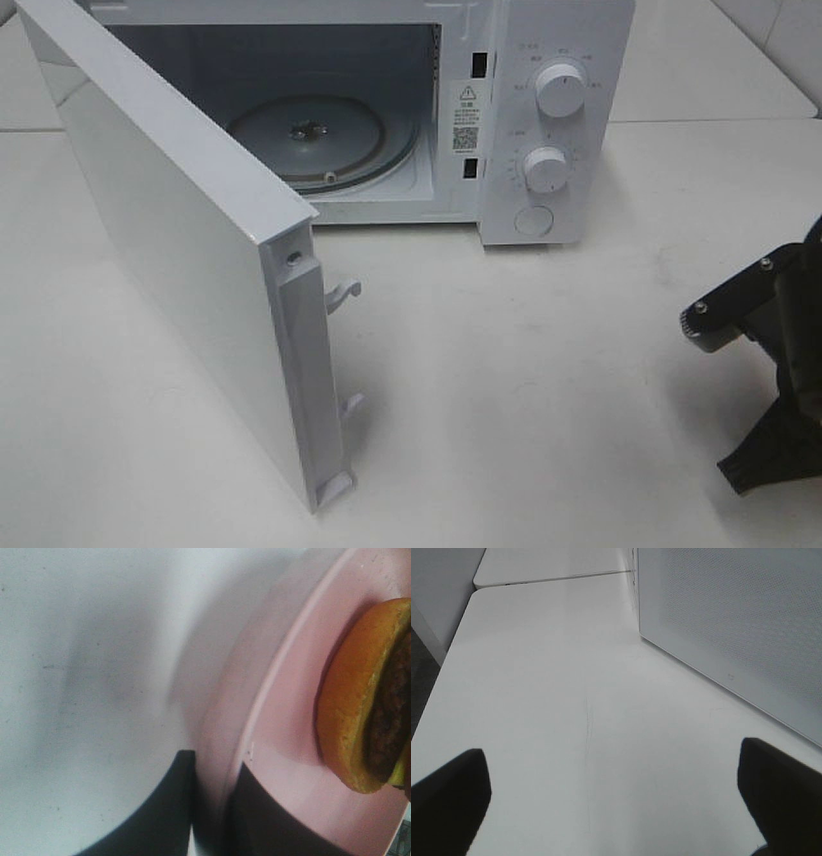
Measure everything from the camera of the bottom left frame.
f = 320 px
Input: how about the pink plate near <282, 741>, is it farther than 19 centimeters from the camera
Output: no
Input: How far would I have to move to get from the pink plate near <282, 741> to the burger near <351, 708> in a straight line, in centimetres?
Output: 3
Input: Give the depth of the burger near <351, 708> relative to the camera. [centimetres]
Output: 13
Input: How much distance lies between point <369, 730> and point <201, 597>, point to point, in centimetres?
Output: 10
